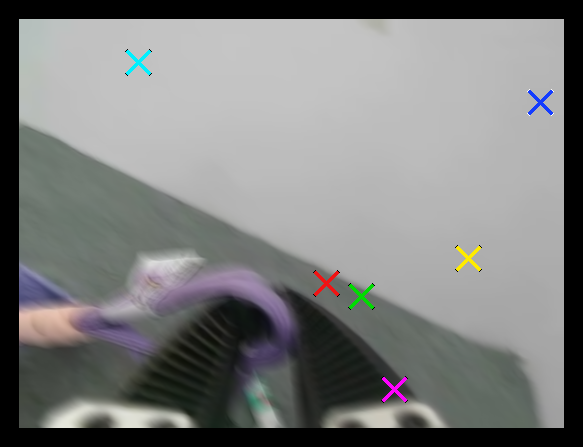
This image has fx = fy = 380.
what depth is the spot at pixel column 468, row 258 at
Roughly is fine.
58 cm

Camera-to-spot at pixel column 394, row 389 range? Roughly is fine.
8 cm

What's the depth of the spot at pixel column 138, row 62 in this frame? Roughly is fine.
48 cm

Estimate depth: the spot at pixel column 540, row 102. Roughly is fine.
44 cm

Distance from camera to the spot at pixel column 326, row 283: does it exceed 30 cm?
yep

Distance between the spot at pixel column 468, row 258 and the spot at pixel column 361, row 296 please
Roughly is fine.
17 cm

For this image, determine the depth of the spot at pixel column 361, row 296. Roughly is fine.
60 cm

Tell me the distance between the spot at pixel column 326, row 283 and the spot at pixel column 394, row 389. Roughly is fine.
51 cm

